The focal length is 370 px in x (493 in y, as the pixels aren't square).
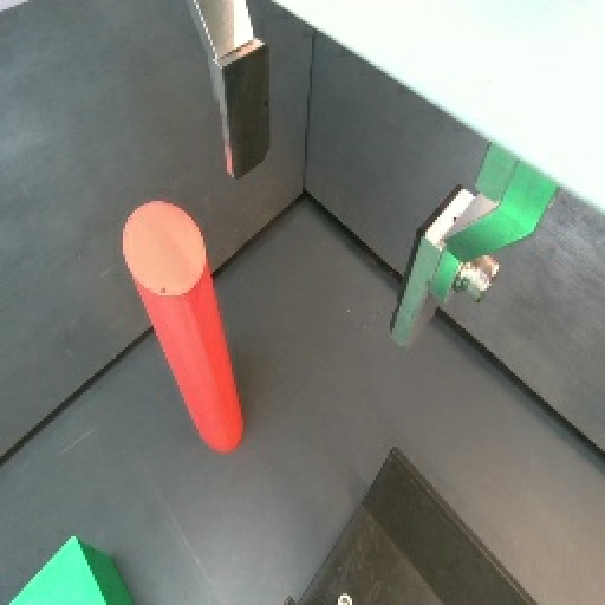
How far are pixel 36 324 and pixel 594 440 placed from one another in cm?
43.3

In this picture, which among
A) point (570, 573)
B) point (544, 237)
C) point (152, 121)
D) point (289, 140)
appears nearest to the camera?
point (570, 573)

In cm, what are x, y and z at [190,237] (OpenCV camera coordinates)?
(-5.2, -2.5, 18.1)

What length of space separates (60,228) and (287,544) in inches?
9.91

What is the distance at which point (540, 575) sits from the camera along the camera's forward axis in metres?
0.25

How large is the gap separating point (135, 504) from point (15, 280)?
15.7 centimetres

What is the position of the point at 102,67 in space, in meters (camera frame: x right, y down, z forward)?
(-0.159, -0.148, 0.303)

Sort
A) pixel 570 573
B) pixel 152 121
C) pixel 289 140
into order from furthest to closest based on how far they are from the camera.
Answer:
pixel 289 140, pixel 152 121, pixel 570 573

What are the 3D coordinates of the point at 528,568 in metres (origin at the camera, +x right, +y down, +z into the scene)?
(0.158, 0.134, 0.249)

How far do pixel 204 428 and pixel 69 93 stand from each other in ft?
0.74

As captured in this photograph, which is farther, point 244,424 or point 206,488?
point 244,424

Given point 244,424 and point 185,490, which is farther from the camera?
point 244,424

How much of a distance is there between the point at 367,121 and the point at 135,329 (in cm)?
26.5

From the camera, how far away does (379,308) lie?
0.35m

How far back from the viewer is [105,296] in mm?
310

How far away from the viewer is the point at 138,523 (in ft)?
0.86

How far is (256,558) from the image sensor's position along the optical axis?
9.94 inches

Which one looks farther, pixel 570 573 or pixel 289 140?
pixel 289 140

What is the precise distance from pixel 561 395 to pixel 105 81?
0.41 m

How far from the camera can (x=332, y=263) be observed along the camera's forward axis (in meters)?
0.37

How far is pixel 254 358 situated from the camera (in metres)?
0.32

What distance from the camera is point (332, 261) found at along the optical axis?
373mm

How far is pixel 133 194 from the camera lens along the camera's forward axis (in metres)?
0.32
